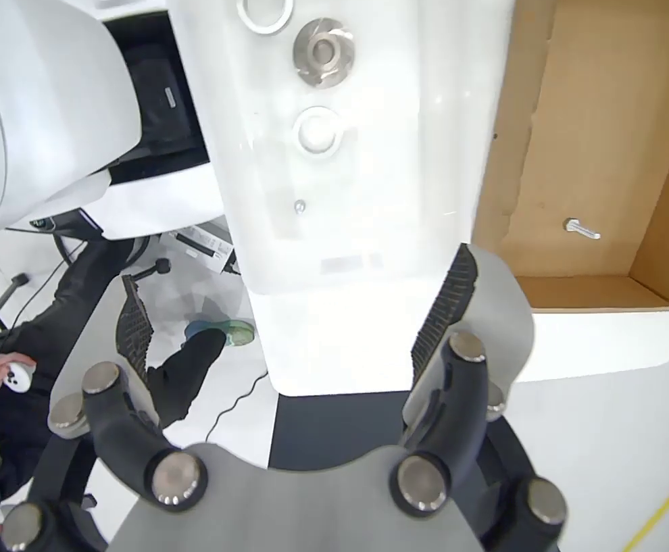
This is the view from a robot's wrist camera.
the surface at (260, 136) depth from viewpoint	314 mm.
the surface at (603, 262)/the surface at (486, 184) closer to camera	The surface at (486, 184).
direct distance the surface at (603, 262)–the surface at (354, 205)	307 mm.
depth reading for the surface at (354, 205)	355 mm.
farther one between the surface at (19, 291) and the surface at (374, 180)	The surface at (19, 291).
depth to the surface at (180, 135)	648 mm.
